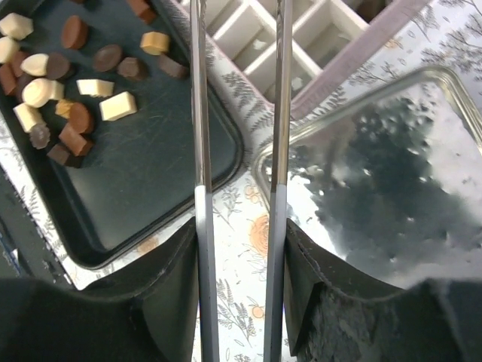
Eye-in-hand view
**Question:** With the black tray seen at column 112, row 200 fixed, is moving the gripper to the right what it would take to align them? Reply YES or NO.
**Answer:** NO

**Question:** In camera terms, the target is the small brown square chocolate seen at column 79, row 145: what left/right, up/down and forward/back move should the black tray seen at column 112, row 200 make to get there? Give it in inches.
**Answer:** left by 1.4 inches, up by 2.5 inches, back by 0.2 inches

